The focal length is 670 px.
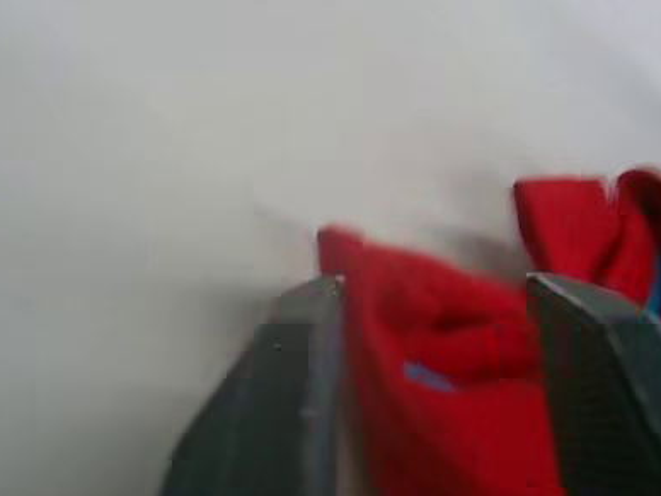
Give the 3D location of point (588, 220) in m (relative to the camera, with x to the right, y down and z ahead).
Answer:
(0.073, -0.008, 0.186)

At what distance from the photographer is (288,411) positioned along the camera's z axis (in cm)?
6.5

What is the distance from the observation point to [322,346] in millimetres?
76

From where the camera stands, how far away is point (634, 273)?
0.618ft

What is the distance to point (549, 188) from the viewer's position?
17.9 cm

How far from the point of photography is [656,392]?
6.4 centimetres

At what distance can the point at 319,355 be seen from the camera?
74mm

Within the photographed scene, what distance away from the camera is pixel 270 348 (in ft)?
0.242

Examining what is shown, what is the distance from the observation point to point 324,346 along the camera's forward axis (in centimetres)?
7.7

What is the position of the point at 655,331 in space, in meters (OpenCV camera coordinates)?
(0.035, 0.009, 0.071)

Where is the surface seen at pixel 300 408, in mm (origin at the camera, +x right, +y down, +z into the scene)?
(-3, 15, 65)

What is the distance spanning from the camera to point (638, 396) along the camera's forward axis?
0.063 meters
